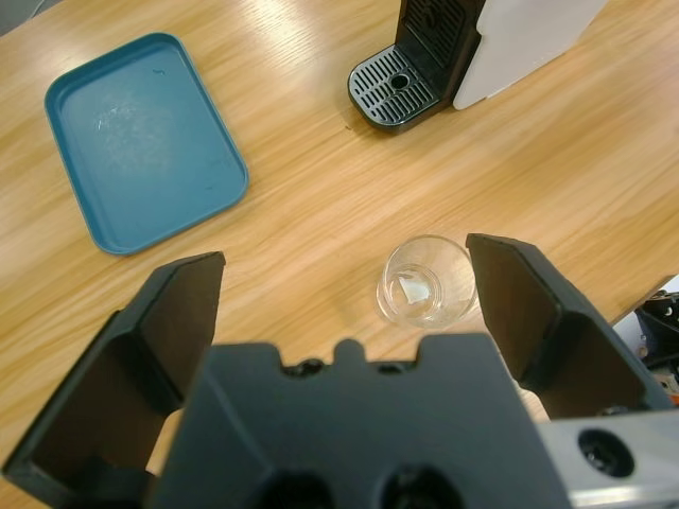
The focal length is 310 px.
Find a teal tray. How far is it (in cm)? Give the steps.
Position in the image: (143, 137)
Edge pixels: (69, 178), (215, 108)
Span in the image = √((215 - 69)² + (178 - 108)²) = 162 px
Actual span ≈ 17.3 cm
Depth = focal length · actual span / span in the image = 310 · 17.3 / 162 = 33.1 cm
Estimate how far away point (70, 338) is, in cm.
31.2
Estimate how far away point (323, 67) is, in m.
0.365
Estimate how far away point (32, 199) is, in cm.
33.6
